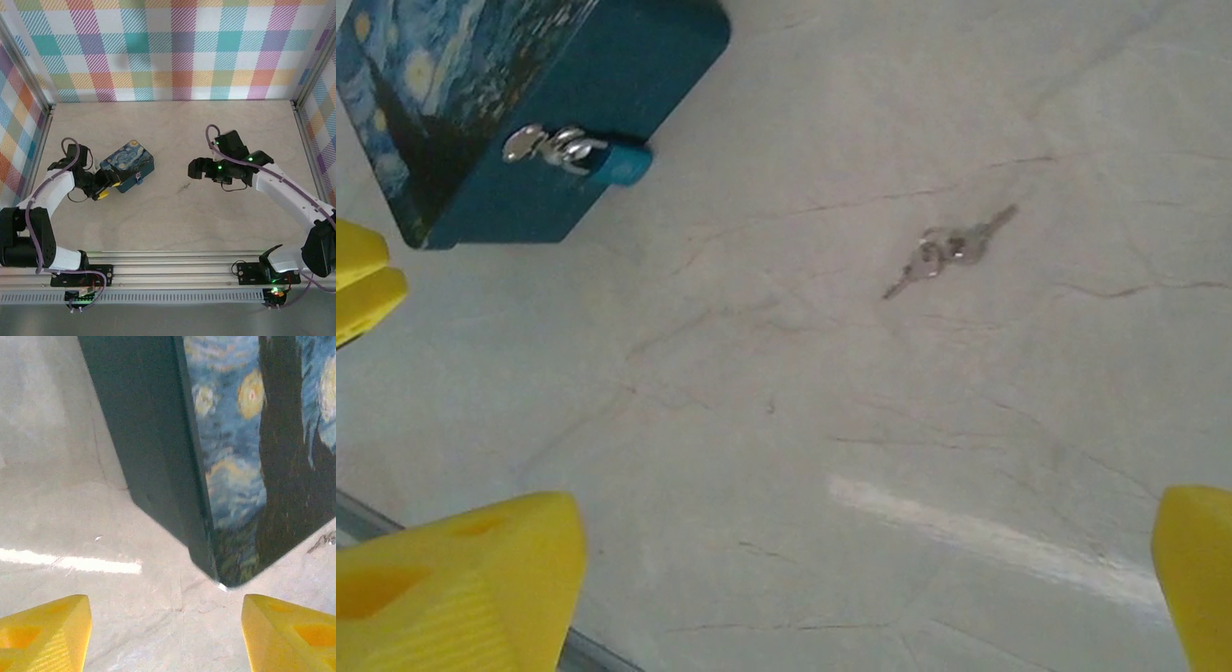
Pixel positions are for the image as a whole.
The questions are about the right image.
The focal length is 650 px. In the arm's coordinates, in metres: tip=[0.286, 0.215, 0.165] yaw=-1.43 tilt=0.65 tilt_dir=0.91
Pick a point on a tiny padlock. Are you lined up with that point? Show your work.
Tiny padlock: pixel (585, 153)
Where the gripper would land if lowered straight down: (1069, 373)
Error right in the image ≈ -0.207 m
Error up in the image ≈ 0.093 m
Image right, in the arm's axes = (cos(yaw), sin(yaw)) = (cos(-1.43), sin(-1.43)) = (0.140, -0.990)
Image up, in the arm's axes = (-sin(yaw), cos(yaw)) = (0.990, 0.140)
Move = error right * image right + error up * image up = -0.207 * (0.140, -0.990) + 0.093 * (0.990, 0.140) = (0.063, 0.218) m
Goal = tip + move = (0.286, 0.215) + (0.063, 0.218) = (0.349, 0.433) m
Length of the move = sqrt(0.063^2 + 0.218^2) = 0.227 m
Lined up (within 0.02 m)? 0.227 >= 0.02, so no
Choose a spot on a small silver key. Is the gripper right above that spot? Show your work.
Small silver key: pixel (951, 249)
Where the gripper would land if lowered straight down: (1069, 373)
Error right in the image ≈ -0.044 m
Error up in the image ≈ 0.045 m
Image right, in the arm's axes = (cos(yaw), sin(yaw)) = (cos(-1.43), sin(-1.43)) = (0.140, -0.990)
Image up, in the arm's axes = (-sin(yaw), cos(yaw)) = (0.990, 0.140)
Move = error right * image right + error up * image up = -0.044 * (0.140, -0.990) + 0.045 * (0.990, 0.140) = (0.038, 0.050) m
Goal = tip + move = (0.286, 0.215) + (0.038, 0.050) = (0.324, 0.265) m
Length of the move = sqrt(0.038^2 + 0.050^2) = 0.063 m
Lined up (within 0.02 m)? 0.063 >= 0.02, so no
